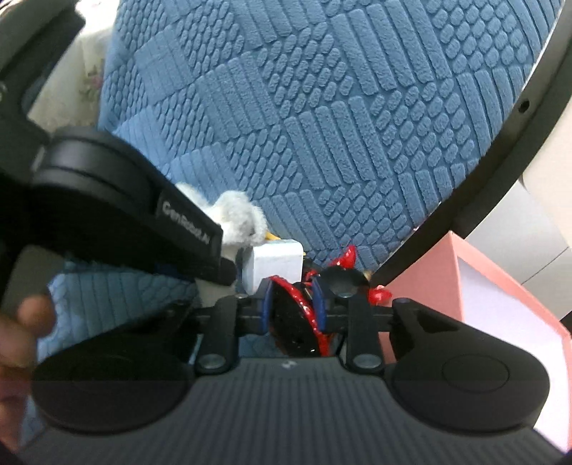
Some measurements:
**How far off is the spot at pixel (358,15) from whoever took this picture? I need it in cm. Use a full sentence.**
The range from the camera to the spot at pixel (358,15) is 13.2 cm.

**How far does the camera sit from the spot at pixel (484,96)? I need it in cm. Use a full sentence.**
The depth at the spot at pixel (484,96) is 12.4 cm.

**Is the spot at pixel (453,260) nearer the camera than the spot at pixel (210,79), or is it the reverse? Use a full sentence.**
Between the spot at pixel (453,260) and the spot at pixel (210,79), the one more in the foreground is the spot at pixel (453,260).

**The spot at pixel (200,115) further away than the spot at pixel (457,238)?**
yep

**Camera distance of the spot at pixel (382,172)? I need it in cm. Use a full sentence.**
In camera coordinates, the spot at pixel (382,172) has a depth of 18.2 cm.

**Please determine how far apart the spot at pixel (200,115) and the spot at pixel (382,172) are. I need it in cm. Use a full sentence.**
Taking depth into account, the spot at pixel (200,115) and the spot at pixel (382,172) are 17.1 cm apart.

